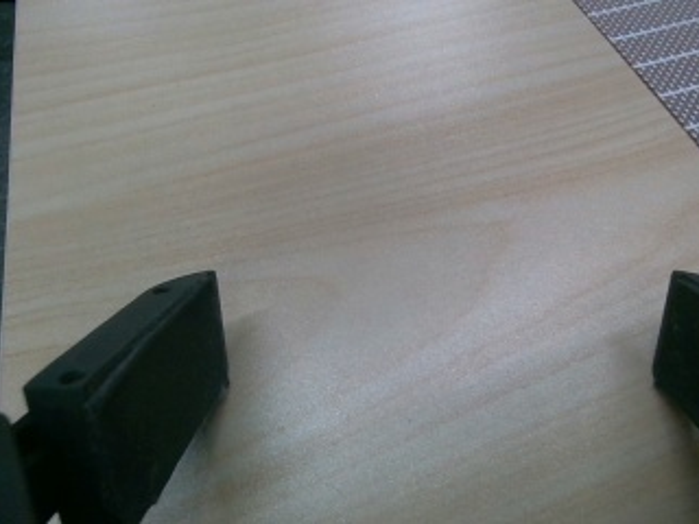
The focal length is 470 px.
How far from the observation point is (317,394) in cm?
9.7

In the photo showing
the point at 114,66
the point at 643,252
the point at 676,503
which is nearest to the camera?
the point at 676,503

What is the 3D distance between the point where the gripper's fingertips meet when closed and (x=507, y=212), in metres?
0.03

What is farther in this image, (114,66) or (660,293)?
(114,66)

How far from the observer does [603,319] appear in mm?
99

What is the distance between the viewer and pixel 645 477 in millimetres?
85

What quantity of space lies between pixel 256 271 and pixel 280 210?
17 mm

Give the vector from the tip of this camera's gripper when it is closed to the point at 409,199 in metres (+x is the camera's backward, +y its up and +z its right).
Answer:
(-0.006, 0.022, -0.005)

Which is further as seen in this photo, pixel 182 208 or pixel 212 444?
pixel 182 208

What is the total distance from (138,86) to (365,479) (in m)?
0.12

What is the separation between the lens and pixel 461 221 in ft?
0.37

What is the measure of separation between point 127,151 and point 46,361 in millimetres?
57

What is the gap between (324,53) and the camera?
0.472 feet

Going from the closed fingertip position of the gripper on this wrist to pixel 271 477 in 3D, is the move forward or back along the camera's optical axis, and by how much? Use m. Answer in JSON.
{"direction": "back", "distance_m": 0.020}

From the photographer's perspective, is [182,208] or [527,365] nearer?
[527,365]

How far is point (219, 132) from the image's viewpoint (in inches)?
5.20

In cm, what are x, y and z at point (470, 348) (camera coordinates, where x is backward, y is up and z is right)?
(-9.9, -1.8, 2.6)

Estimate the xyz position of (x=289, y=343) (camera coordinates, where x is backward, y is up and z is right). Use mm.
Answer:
(-103, -18, -13)

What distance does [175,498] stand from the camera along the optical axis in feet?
0.30

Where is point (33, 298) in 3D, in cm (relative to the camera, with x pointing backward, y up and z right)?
(-11.3, -0.8, -7.1)

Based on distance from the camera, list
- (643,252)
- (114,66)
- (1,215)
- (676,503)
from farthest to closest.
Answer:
(1,215) > (114,66) > (643,252) > (676,503)

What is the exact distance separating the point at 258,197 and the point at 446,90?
6.2cm

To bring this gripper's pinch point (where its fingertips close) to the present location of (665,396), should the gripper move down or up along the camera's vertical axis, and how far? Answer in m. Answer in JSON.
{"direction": "down", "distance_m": 0.021}

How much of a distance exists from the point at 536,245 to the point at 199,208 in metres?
0.08

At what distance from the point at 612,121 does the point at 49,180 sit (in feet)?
0.50

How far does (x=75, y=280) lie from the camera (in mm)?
114

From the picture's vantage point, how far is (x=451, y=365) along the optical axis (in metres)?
0.10
